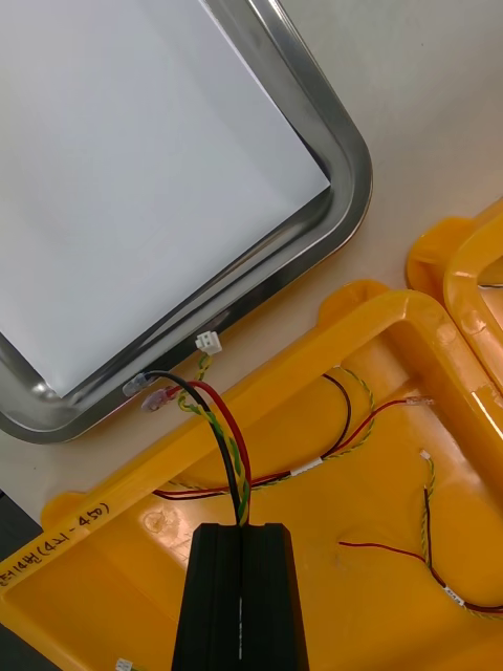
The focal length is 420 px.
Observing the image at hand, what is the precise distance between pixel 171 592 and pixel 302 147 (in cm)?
33.4

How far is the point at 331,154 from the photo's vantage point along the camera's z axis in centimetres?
20.9

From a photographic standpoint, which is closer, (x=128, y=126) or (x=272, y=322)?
(x=128, y=126)

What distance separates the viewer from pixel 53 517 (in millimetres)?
295

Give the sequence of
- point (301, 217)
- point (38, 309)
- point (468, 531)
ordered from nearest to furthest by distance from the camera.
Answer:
point (301, 217), point (38, 309), point (468, 531)

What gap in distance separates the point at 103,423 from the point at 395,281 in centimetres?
21.1

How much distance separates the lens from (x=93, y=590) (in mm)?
293

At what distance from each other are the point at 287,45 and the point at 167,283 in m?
0.13

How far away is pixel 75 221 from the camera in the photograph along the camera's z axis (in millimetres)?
235

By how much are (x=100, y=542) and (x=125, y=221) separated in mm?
237

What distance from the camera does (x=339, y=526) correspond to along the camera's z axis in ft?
0.99

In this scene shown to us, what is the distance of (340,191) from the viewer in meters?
0.21

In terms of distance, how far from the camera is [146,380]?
224 millimetres

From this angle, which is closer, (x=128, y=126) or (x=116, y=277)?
(x=128, y=126)

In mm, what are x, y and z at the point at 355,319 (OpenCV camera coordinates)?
(51, -7, 186)

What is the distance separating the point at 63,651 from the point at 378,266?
0.31m

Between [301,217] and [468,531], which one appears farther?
[468,531]

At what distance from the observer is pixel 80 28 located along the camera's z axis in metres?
0.21

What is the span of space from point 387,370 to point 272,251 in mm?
107

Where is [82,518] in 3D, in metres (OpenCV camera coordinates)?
(-0.086, 0.098, 0.220)

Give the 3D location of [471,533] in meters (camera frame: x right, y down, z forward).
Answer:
(0.169, 0.146, 0.302)

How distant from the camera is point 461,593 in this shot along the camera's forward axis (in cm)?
31.9

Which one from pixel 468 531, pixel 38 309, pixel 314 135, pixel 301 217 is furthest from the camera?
pixel 468 531
